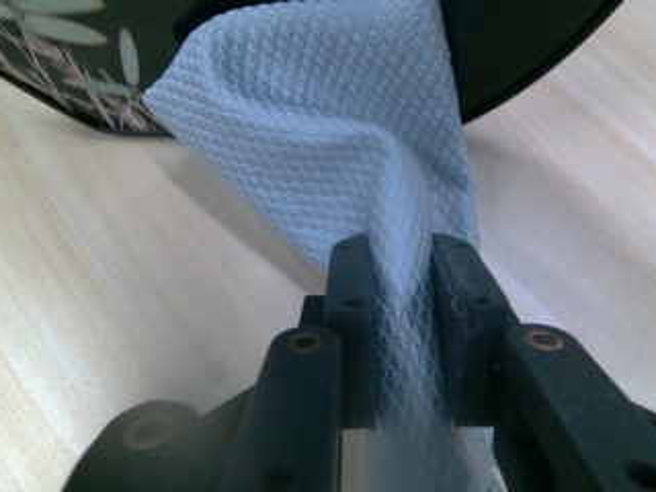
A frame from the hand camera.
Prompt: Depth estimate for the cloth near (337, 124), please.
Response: about 10.2 cm

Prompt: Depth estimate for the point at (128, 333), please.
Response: about 13.6 cm

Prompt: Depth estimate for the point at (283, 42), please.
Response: about 9.2 cm

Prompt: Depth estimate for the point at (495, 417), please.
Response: about 7.6 cm

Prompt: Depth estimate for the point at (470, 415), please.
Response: about 7.7 cm

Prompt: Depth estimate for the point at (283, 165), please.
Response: about 10.4 cm

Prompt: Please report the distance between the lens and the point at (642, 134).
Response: about 13.6 cm

